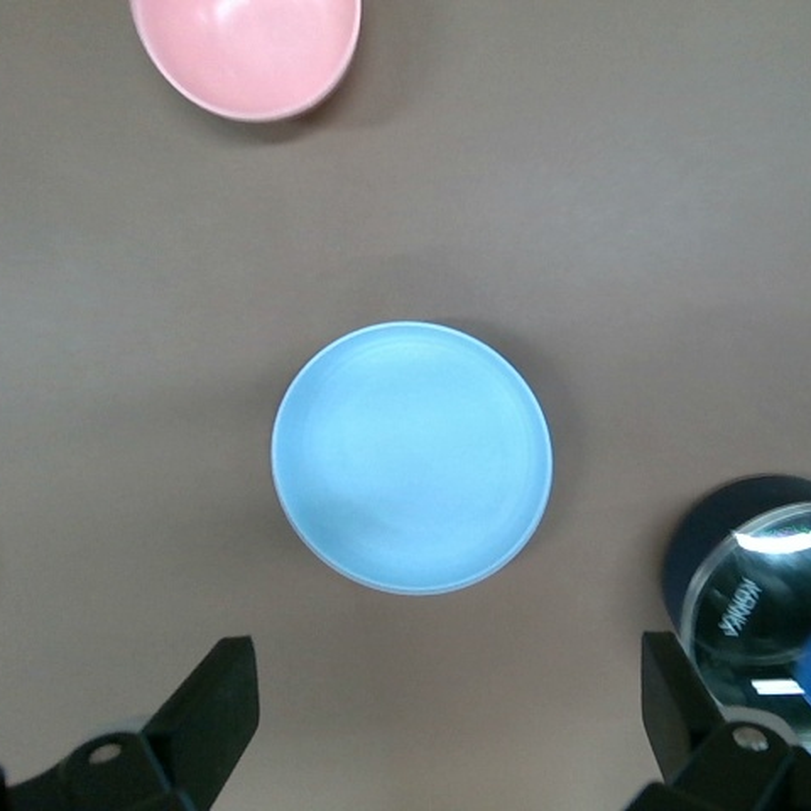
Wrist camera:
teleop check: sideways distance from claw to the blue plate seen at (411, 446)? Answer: 4.6 centimetres left
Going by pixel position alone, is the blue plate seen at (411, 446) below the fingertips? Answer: no
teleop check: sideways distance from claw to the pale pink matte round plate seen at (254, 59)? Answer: 14.2 centimetres left
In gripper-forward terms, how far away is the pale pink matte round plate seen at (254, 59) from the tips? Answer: 29.2 centimetres
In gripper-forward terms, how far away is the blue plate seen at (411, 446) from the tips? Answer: 31.9 centimetres
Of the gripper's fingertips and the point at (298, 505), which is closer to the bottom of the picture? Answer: the gripper's fingertips
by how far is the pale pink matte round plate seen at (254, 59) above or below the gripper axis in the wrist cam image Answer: 25.5 centimetres up
